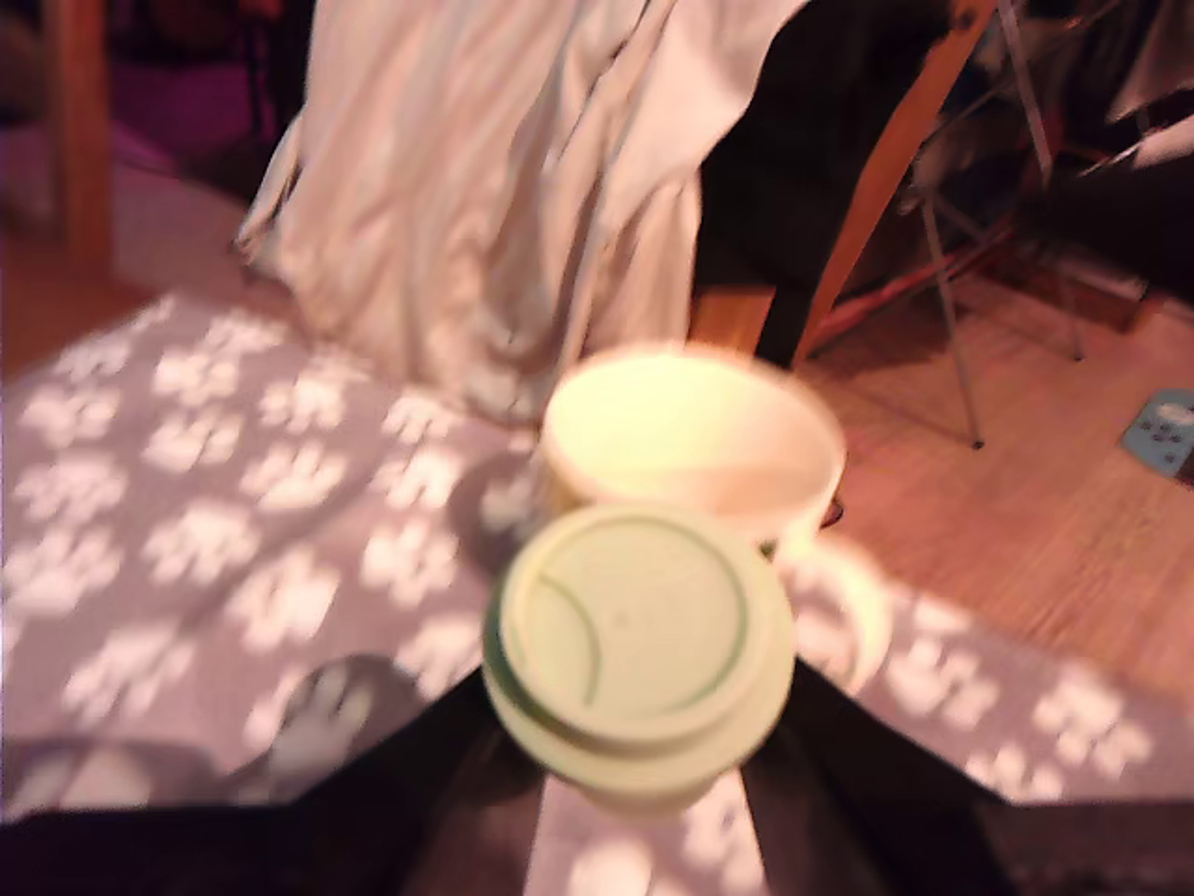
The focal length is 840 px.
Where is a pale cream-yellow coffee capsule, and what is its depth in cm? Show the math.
Location: (642, 646)
Opposite edges: (512, 566), (768, 733)
Size in pixels = sqrt((768 - 512)^2 + (733 - 566)^2) = 306 px
Physical size: about 3.2 cm
Distance from the camera = focal length * physical size / size in pixels = 840 * 3.2 / 306 = 8.8 cm
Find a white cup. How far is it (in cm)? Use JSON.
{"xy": [689, 426], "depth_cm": 26.6}
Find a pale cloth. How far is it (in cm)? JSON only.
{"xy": [504, 185], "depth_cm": 48.6}
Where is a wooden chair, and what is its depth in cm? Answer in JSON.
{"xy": [898, 167], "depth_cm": 65.1}
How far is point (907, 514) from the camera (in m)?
1.53
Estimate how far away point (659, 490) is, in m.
0.27
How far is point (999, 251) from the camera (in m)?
2.48
